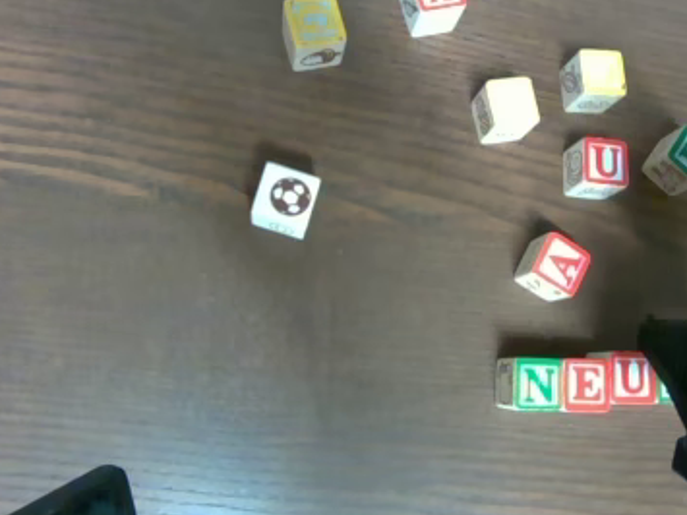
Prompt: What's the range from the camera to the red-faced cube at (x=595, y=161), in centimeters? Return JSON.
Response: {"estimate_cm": 38.8}

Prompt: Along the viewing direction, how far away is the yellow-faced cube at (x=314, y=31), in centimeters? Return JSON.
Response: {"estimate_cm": 35.5}

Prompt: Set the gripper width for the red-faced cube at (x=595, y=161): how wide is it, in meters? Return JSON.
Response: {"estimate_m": 0.039}

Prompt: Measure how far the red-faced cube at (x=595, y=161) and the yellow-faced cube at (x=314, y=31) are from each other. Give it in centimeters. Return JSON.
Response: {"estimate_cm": 18.4}

